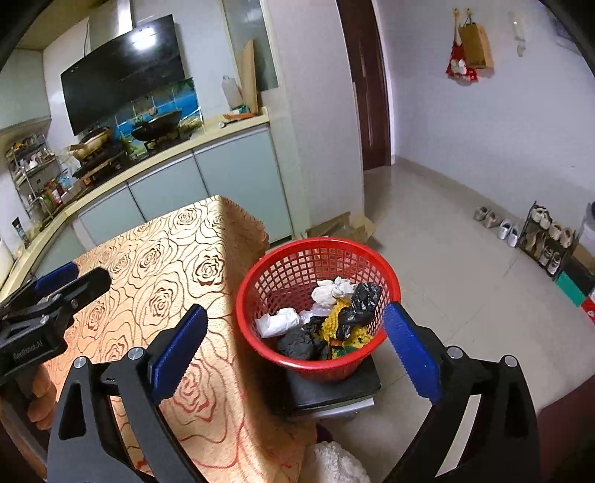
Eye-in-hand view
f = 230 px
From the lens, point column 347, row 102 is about 80.2 cm away.
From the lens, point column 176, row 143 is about 93.9 cm away.
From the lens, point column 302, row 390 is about 33.8 cm away.
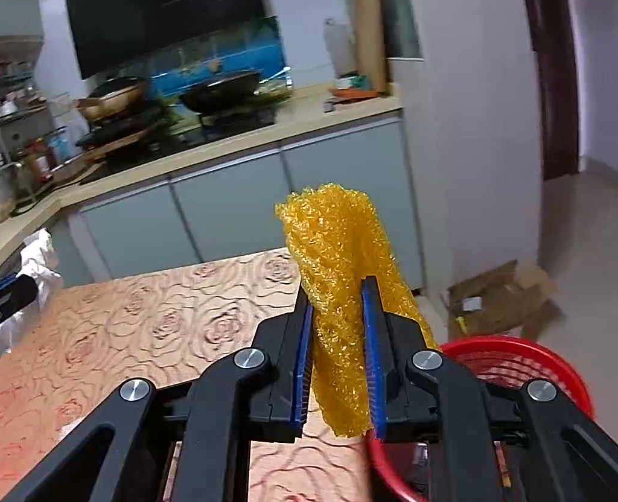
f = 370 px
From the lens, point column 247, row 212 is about 115.5 cm away.
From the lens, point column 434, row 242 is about 112.8 cm away.
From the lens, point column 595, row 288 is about 111.5 cm away.
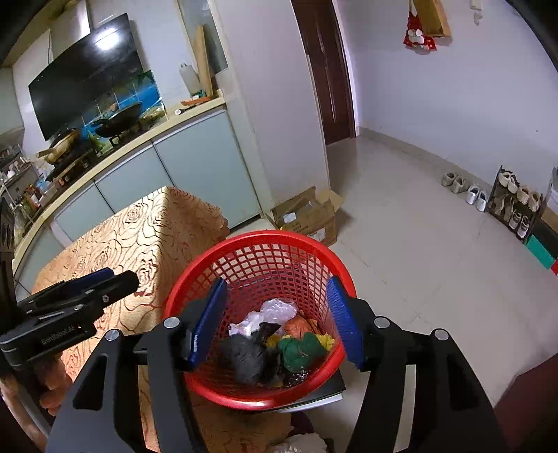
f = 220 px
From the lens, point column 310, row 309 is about 30.3 cm away.
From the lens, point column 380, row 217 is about 114.2 cm away.
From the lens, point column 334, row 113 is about 181.1 cm away.
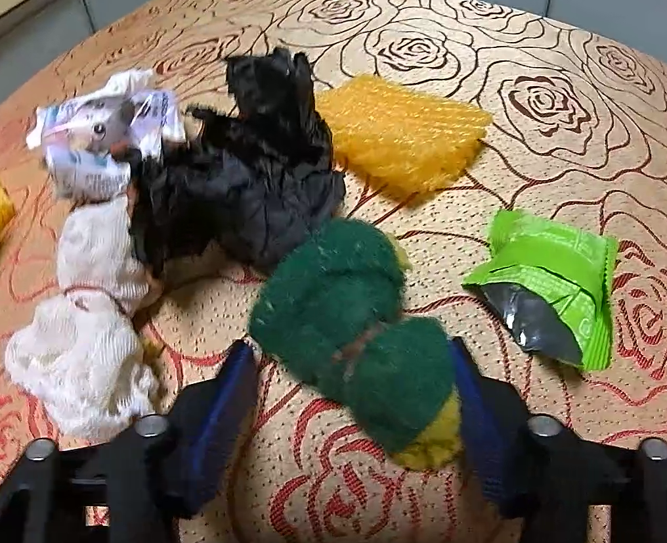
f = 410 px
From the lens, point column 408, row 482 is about 10.5 cm away.
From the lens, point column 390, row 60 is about 24.1 cm away.
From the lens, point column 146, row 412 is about 10.7 cm away.
